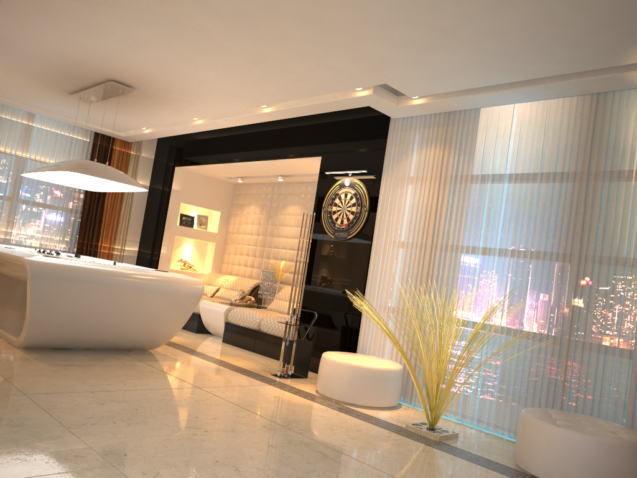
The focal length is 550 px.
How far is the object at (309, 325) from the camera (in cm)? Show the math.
Opposite edges: (310, 310), (299, 338)
Physical size ~ 29.9 cm
Size in the image = sqrt((310 - 299)**2 + (338 - 310)**2) = 30 px
Distance from the camera = focal length * physical size / size in the image = 550 * 29.9 / 30 = 548.2 cm
